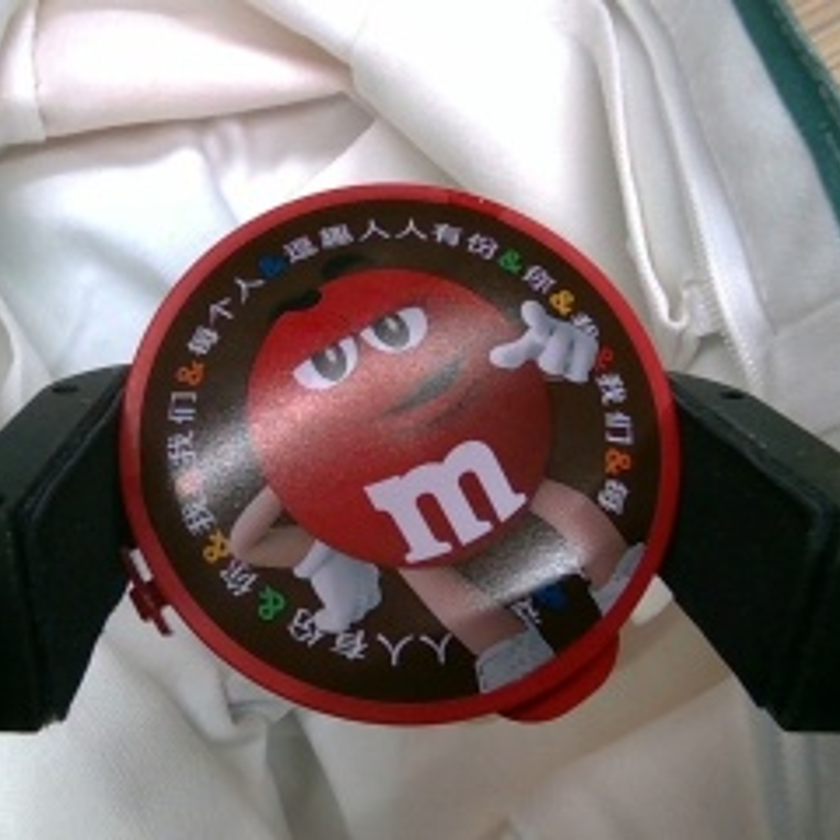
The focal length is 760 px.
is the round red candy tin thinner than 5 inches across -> yes
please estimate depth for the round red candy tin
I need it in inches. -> 3.5
